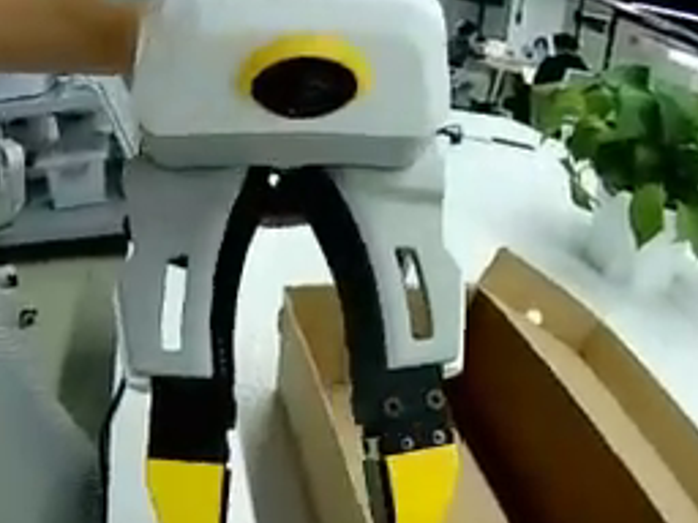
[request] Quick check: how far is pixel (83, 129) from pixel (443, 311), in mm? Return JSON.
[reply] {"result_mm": 2972}
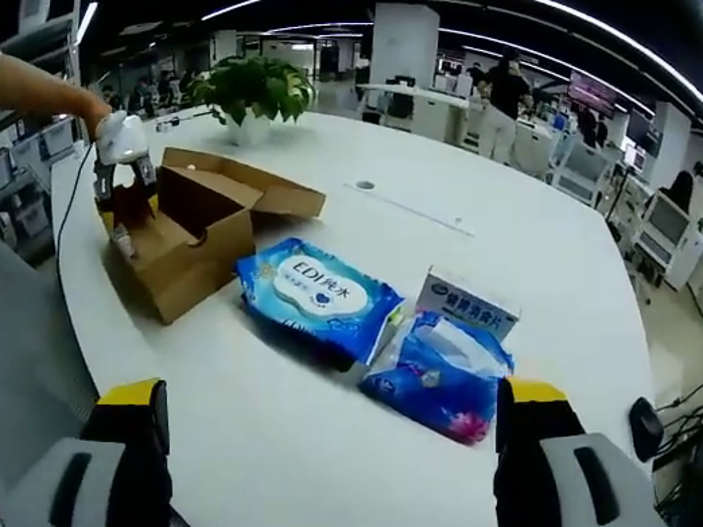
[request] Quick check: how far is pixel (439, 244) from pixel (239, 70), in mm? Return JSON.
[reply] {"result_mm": 666}
